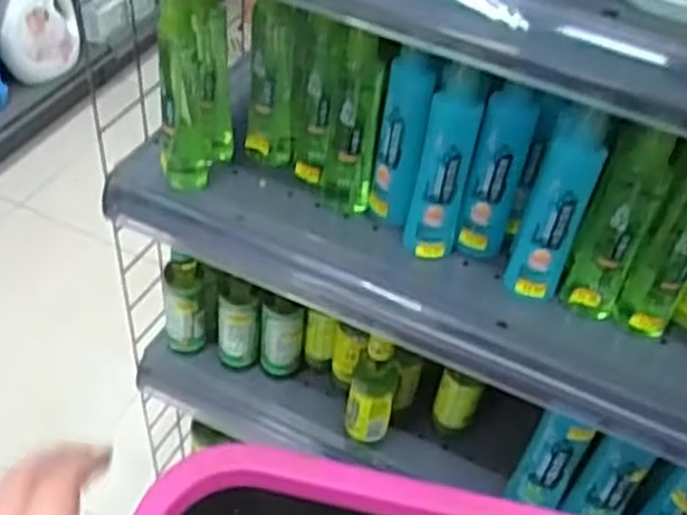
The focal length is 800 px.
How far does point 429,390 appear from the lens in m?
0.752

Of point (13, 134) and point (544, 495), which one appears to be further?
point (13, 134)

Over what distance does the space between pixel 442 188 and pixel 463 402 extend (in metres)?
0.249

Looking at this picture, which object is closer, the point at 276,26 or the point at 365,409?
the point at 276,26

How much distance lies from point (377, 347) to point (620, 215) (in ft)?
0.766

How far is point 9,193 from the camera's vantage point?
2.019 m

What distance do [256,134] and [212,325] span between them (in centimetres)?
23.0

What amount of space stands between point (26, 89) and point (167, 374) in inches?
60.43

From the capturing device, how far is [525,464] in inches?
26.67

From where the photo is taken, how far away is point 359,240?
62.6 cm

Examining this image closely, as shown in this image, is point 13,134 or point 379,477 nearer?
point 379,477

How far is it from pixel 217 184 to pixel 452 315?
0.210 meters

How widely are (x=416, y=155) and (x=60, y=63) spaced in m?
1.793

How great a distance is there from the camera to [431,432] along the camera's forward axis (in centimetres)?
76.0

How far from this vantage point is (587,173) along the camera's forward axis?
1.624 ft

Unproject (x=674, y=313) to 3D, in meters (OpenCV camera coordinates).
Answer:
(0.233, 0.039, 0.562)

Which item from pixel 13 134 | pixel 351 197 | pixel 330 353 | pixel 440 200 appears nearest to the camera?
pixel 440 200

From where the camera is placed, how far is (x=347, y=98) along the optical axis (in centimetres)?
55.7

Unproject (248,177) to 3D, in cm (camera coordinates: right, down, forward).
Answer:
(-7.6, -6.4, 64.1)

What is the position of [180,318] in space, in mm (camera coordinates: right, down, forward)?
(-154, 58, 762)

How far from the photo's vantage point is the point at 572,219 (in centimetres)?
51.7

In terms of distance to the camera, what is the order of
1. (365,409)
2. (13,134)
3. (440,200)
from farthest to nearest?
1. (13,134)
2. (365,409)
3. (440,200)

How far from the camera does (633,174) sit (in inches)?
19.35
